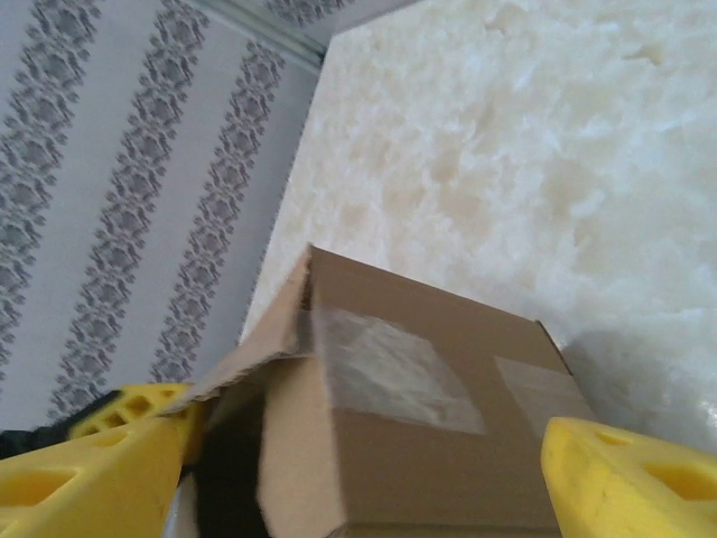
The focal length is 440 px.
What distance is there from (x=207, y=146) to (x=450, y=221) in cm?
48.4

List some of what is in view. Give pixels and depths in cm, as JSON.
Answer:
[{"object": "taped box", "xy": [437, 450], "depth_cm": 15.9}]

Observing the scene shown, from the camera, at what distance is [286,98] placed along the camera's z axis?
0.768m

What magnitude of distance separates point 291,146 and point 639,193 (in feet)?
2.043

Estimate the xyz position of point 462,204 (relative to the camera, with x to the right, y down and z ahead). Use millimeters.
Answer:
(94, -63, 402)

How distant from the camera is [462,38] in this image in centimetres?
44.8

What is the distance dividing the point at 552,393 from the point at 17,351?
0.739 m

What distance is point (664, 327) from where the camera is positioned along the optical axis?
0.254m

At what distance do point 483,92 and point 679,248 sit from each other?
0.750 feet

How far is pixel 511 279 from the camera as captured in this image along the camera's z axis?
13.52 inches

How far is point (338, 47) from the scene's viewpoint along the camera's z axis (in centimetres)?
67.1

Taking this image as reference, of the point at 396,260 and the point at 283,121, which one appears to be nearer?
the point at 396,260

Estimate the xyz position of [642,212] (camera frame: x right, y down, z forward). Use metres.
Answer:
(0.180, -0.039, 0.276)

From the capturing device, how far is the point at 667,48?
0.285 m

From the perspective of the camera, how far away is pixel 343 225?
55.4 centimetres

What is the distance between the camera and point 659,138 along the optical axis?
0.911 ft

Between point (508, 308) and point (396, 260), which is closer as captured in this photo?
point (508, 308)

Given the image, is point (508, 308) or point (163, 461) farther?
point (508, 308)
